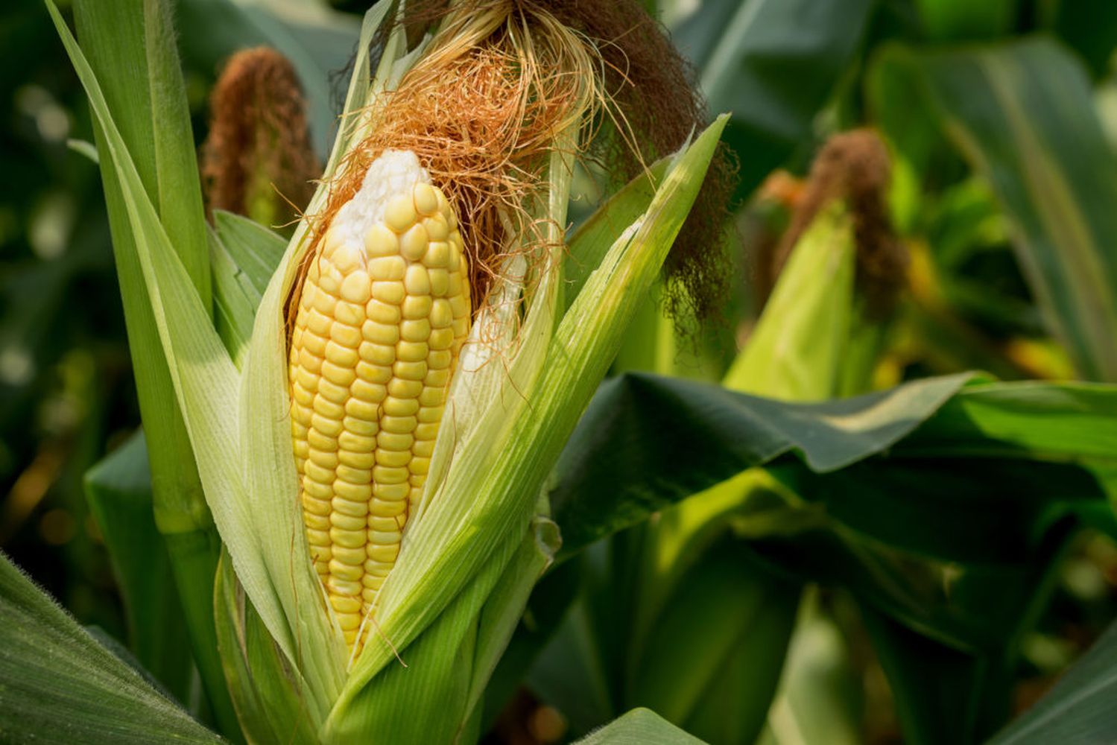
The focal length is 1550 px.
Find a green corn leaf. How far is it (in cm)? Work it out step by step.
Position in the image: (535, 430)
Opposite edges: (343, 707), (723, 118)
Span in pixels = √((723 − 343)² + (707 − 118)²) = 701 px
Physical span ≈ 22.0 cm
Depth = focal length × physical span / span in pixels = 1550 × 22.0 / 701 = 48.6 cm
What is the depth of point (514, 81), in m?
0.51
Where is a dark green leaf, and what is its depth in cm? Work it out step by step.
Position in the image: (712, 445)
Opposite edges: (561, 471), (963, 381)
Span in pixels = √((963 − 561)² + (471 − 381)²) = 412 px
Physical span ≈ 16.5 cm
Depth = focal length × physical span / span in pixels = 1550 × 16.5 / 412 = 62.1 cm
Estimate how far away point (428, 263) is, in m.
0.48
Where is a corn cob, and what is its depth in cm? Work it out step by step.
Position in the image: (373, 374)
Opposite edges: (346, 639), (403, 153)
Span in pixels = √((403 − 346)² + (639 − 153)²) = 489 px
Physical span ≈ 15.3 cm
Depth = focal length × physical span / span in pixels = 1550 × 15.3 / 489 = 48.5 cm
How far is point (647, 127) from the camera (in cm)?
54.6
